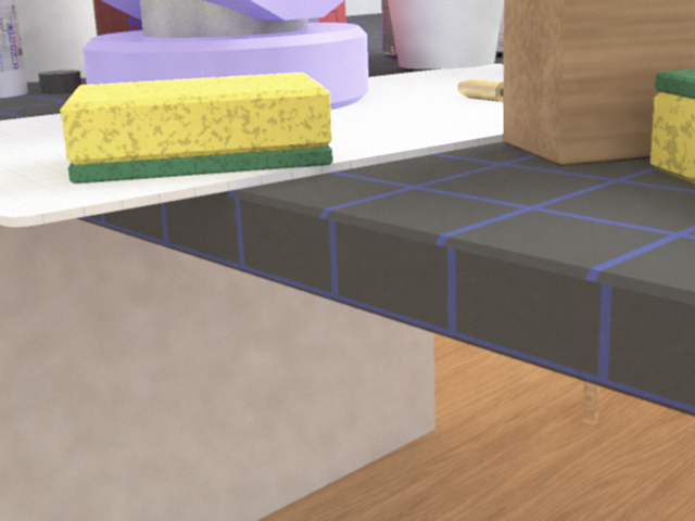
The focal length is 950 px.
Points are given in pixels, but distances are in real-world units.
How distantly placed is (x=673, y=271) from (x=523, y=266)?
0.033 metres

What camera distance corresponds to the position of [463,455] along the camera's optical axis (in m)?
1.635

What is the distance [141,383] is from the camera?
50.02 inches

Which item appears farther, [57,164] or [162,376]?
[162,376]

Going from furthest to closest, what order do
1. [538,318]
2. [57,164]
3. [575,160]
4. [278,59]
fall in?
[278,59] > [57,164] > [575,160] > [538,318]

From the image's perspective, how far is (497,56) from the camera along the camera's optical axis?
2.233ft

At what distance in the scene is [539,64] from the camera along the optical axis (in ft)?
1.042

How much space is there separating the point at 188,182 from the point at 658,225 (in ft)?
0.462

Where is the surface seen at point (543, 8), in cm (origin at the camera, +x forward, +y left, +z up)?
(31.0, -6.4, 8.2)

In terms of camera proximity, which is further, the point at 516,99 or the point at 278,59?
the point at 278,59

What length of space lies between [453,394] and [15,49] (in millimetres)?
1416

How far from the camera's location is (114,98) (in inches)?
11.91

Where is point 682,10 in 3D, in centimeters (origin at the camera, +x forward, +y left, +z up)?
(30.5, -10.7, 8.0)

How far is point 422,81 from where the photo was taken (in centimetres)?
53.2

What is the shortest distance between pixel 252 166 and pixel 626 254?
0.443ft

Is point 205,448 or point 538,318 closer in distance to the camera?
point 538,318

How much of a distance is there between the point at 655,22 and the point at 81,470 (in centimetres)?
108.5

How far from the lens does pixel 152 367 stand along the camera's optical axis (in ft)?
4.192

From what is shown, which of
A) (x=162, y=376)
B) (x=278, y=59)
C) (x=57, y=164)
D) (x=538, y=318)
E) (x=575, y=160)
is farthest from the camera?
(x=162, y=376)

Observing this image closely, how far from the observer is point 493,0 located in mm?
587

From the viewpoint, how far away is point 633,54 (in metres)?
0.305

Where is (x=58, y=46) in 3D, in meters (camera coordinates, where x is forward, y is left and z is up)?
(0.645, 0.196, 0.145)

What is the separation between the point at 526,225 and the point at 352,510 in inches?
51.18
